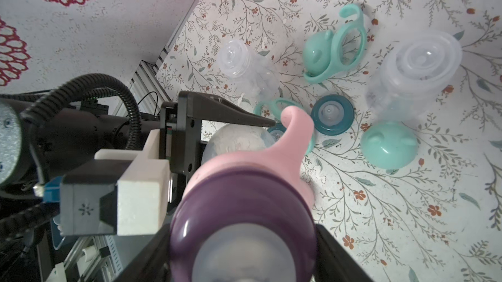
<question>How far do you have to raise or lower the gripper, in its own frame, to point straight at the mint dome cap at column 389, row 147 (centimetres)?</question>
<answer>down: 4.2 cm</answer>
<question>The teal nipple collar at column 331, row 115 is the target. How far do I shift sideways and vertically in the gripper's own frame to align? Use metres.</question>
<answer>right: 0.145 m, then down: 0.028 m</answer>
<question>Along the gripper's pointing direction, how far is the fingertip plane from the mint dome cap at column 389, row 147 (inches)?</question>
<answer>6.0 in</answer>
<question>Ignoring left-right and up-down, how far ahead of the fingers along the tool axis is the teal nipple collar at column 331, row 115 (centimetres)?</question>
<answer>22.5 cm</answer>
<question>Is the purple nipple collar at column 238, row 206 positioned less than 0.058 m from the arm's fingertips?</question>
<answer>yes</answer>
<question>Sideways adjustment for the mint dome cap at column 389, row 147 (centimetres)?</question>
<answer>right: 19.5 cm</answer>
